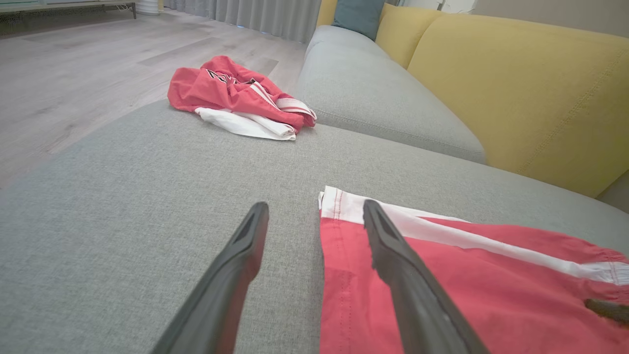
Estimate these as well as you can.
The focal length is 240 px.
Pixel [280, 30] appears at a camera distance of 125.9 in.
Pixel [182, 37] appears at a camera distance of 81.4 in.
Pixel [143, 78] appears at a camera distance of 49.2 in.
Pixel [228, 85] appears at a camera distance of 14.4 in.
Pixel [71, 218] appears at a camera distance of 7.2 in.
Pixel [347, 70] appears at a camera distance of 33.0 in.
